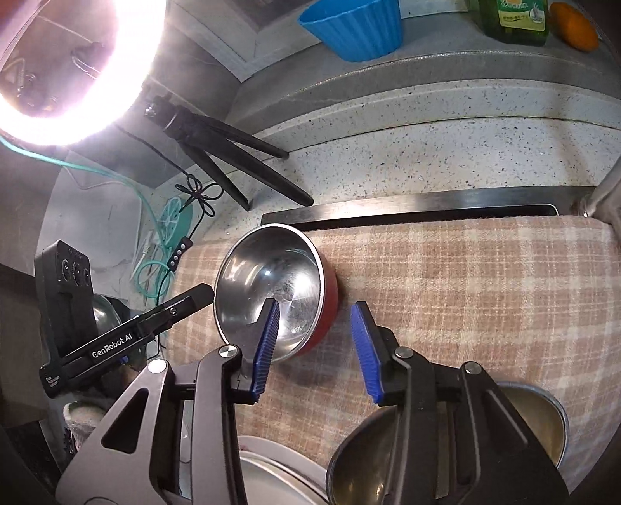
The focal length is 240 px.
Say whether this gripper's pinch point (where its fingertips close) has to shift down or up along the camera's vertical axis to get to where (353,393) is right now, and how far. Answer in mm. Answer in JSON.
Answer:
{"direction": "down", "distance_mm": 85}

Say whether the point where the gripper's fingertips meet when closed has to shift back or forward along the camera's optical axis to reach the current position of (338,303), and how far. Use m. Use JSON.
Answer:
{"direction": "forward", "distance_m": 0.070}

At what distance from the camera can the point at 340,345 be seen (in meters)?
0.19

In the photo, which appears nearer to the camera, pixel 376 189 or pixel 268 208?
pixel 376 189

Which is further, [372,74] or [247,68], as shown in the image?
[247,68]

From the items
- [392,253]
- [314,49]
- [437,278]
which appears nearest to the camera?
[437,278]

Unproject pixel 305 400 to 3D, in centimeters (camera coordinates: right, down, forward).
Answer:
(-0.6, 14.1, 18.5)

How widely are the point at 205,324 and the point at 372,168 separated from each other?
28.7cm

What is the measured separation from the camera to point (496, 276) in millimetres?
138

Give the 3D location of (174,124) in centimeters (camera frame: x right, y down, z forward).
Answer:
(-12.7, -11.1, 17.3)

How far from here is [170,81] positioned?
0.22 m

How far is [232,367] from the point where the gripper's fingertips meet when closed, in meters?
0.07

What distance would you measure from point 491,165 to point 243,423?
0.39 meters

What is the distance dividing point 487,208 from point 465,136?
9.0 centimetres

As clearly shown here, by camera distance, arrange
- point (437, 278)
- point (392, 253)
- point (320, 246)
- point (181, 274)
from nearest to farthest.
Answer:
point (437, 278) → point (392, 253) → point (320, 246) → point (181, 274)

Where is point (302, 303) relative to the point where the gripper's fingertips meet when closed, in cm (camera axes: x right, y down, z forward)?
(-0.9, 1.3, 7.3)

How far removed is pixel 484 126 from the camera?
0.19 m

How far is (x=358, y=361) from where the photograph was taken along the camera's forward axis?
17.5 centimetres

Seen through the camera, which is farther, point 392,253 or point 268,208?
point 268,208

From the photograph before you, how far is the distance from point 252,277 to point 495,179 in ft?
0.85

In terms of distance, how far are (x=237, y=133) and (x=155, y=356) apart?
47.3 cm

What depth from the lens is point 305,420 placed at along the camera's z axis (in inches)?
7.06

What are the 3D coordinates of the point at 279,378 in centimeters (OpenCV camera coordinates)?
(-3.1, 12.8, 20.5)

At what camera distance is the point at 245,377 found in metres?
0.07

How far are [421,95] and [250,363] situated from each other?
269 mm

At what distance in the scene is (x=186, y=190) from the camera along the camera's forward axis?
0.902 ft

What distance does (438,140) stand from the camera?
0.721 feet
